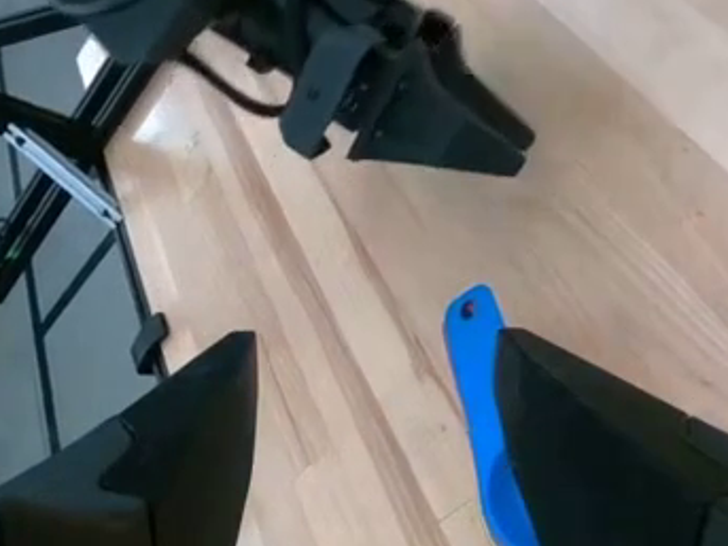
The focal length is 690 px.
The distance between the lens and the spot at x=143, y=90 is 72.8 cm.
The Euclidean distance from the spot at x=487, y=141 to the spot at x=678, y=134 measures 10.8 cm.
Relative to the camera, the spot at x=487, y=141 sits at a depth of 32.0 cm.
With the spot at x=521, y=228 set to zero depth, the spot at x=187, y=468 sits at -33.7 cm.
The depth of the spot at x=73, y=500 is 5.6 cm.
